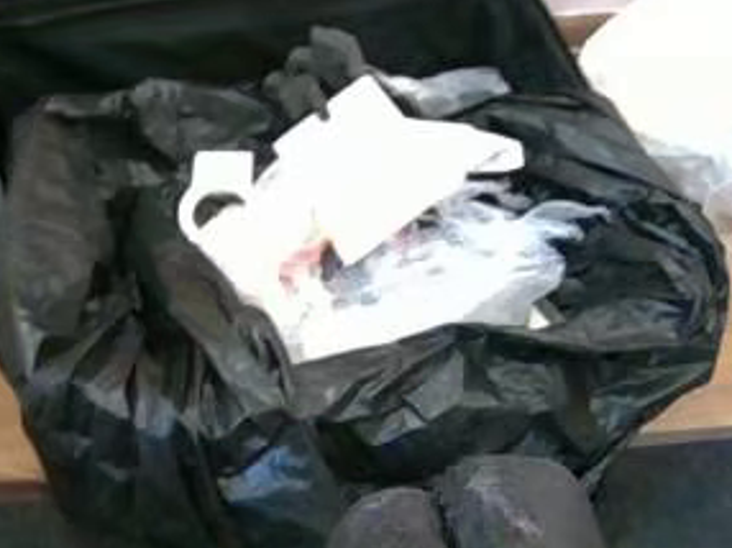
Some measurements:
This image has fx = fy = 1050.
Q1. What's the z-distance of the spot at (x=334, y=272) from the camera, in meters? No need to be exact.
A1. 0.77

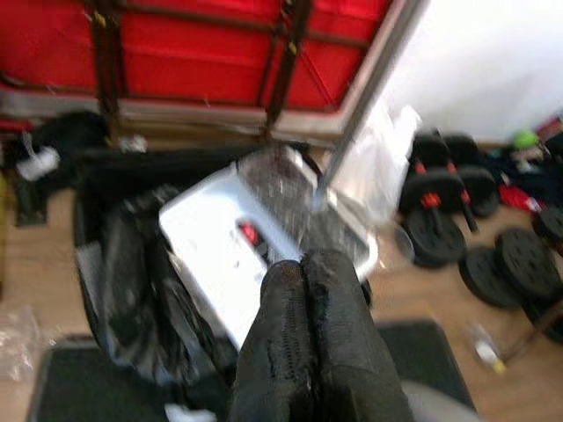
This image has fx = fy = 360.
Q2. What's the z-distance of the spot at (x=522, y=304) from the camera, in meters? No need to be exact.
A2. 1.09

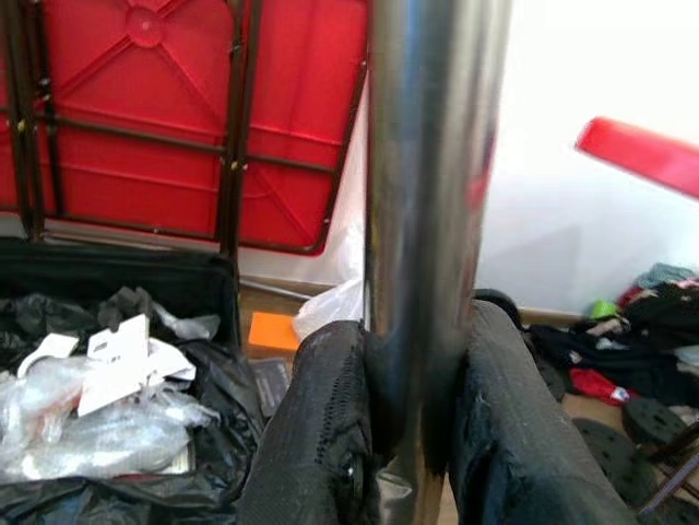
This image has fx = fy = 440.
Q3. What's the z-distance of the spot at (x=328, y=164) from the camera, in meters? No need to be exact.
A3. 1.01

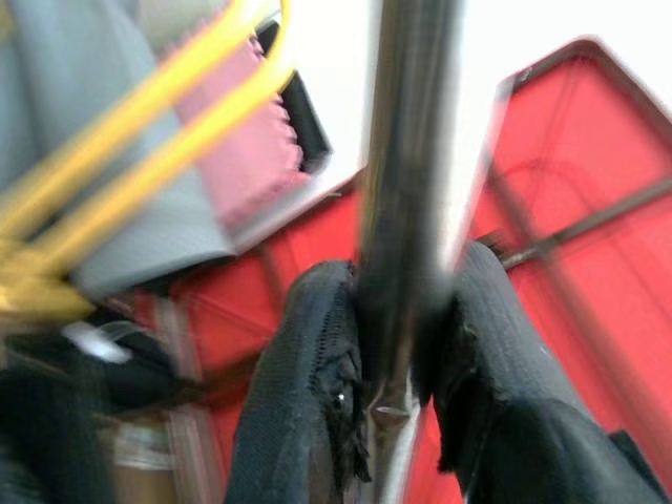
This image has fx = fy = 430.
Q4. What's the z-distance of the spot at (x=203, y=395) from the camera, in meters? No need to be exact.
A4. 0.81

